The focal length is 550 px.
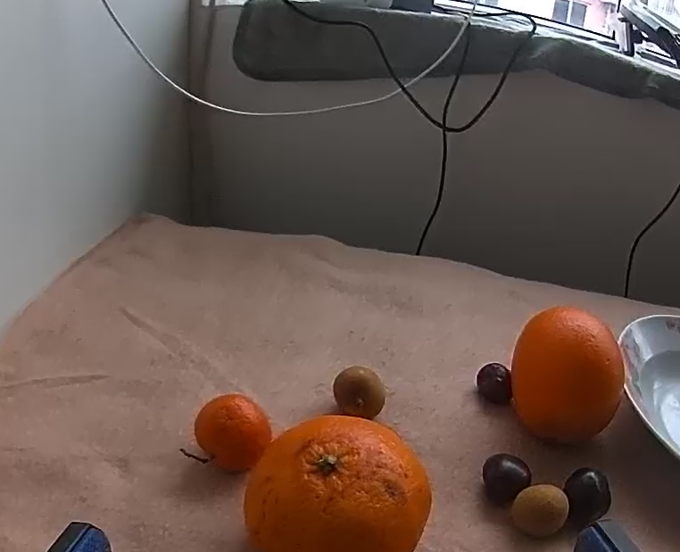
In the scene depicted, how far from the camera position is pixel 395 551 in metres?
0.184

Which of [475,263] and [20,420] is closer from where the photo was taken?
[20,420]

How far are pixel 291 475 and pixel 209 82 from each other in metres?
0.479

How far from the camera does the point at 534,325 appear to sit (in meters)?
0.288

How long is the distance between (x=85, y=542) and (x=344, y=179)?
51.4 centimetres

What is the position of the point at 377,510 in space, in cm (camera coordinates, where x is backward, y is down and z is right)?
(-18.1, 8.3, 1.4)

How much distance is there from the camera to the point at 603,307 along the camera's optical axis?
41.8 centimetres

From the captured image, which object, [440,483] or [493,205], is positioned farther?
[493,205]

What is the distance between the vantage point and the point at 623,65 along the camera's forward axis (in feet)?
1.565

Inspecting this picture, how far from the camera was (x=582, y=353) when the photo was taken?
260 millimetres

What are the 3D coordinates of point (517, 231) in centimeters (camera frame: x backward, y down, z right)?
(-56.6, -5.2, 18.8)

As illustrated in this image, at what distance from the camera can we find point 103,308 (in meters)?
0.355

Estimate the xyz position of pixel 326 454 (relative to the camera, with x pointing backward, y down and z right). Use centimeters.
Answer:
(-19.7, 6.6, -0.5)

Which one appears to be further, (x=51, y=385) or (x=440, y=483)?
(x=51, y=385)

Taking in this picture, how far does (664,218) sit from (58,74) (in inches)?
23.14

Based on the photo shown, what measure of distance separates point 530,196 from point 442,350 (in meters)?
0.278

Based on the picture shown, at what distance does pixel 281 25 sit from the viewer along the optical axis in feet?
1.685

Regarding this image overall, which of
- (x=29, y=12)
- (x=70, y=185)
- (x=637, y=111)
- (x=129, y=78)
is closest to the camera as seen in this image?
(x=29, y=12)

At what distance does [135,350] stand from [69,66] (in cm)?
21.2

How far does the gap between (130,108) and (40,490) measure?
1.109 feet

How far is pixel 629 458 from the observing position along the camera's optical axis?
27.1 cm

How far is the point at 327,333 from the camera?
351 millimetres

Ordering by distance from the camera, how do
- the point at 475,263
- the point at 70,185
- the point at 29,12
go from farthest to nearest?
the point at 475,263
the point at 70,185
the point at 29,12
